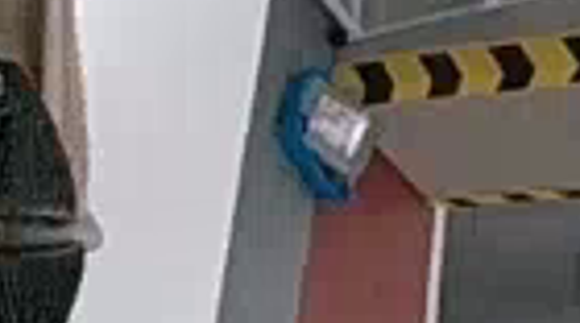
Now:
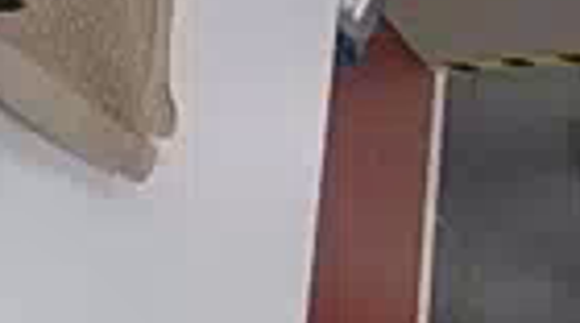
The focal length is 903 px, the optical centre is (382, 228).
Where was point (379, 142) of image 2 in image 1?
[374, 277]
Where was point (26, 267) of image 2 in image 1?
out of view
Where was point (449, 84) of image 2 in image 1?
[449, 220]
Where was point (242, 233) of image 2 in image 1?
out of view
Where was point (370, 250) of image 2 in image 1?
out of view
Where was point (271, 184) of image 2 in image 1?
out of view
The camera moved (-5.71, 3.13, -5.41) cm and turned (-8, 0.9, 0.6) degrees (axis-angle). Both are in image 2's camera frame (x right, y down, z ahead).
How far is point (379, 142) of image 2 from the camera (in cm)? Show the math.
In image 1: (374, 277)
Lens distortion: small
Corrected for the turn = (374, 277) rotated by (8, -0.9, -0.6) degrees = (360, 151)
Shift in x = 360 - 379 = -19 px
Pixels from centre = 360 - 382 = -22 px
Depth = (focal length × move right - pixels from centre × move ahead) / shift = (903 × (-5.71) - (-22) × (-5.41)) / (-19) = (-5156.13 - 119.02) / (-19) = -5275.15 / (-19) = 277.6 cm
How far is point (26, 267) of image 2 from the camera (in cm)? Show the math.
In image 1: out of view, so can't triangulate
Estimated depth ≈ 30.2 cm
